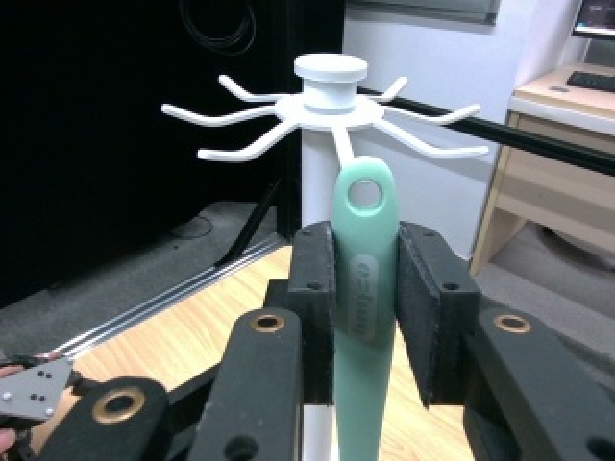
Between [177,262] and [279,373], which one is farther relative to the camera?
[177,262]

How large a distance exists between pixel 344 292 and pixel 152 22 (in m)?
1.469

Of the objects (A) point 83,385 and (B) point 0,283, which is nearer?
(A) point 83,385

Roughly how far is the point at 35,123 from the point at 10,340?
2.365 feet

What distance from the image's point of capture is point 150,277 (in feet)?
5.522

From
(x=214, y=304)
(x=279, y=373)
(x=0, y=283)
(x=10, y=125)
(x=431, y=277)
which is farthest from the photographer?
(x=0, y=283)

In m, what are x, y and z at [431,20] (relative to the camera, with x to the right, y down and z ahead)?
(0.406, -0.687, 1.336)

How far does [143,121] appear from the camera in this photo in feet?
4.803

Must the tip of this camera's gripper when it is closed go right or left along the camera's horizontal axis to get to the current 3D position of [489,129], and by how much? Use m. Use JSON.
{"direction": "right", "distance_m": 0.446}

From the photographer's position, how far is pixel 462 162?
1.457 metres

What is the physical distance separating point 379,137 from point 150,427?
169.7 cm

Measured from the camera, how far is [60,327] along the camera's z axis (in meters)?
1.460

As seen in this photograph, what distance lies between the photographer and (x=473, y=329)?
0.075 metres

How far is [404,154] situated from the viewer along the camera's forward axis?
63.76 inches

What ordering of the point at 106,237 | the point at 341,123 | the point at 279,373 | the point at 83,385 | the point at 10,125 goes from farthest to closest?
the point at 106,237, the point at 10,125, the point at 83,385, the point at 341,123, the point at 279,373

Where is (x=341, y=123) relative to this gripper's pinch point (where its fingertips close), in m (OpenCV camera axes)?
(-0.002, -0.044, 0.035)

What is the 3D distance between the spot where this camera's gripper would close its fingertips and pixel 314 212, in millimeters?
62

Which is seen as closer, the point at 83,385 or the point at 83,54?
the point at 83,385

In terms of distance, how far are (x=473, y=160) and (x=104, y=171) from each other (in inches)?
49.84

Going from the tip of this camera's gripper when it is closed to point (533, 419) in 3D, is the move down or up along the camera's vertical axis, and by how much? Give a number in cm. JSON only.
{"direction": "down", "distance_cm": 1.7}

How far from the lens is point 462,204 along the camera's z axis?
1.526 meters

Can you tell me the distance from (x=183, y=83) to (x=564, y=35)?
1325mm

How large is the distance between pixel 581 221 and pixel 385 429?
113.5cm

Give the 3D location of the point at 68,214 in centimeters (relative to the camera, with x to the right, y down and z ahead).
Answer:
(-79.3, -5.5, 142.4)

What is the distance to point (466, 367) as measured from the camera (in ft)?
0.249

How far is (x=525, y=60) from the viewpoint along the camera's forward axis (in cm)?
122.4

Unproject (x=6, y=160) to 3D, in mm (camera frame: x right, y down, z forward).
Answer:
(-845, -198, 1212)
